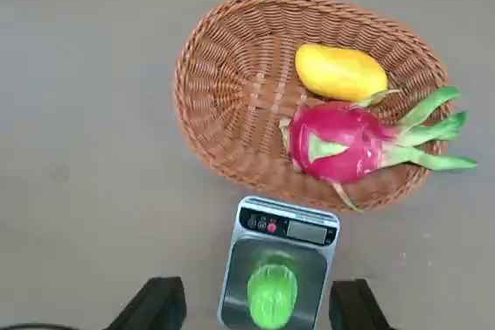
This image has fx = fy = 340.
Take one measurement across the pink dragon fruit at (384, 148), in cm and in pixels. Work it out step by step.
True size ≈ 19.7 cm
Endpoints: (294, 167), (458, 133)
Size in the image = sqrt((458 - 294)^2 + (167 - 133)^2) = 167 px
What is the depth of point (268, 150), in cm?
47.9
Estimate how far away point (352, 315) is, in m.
0.108
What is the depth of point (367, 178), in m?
0.461
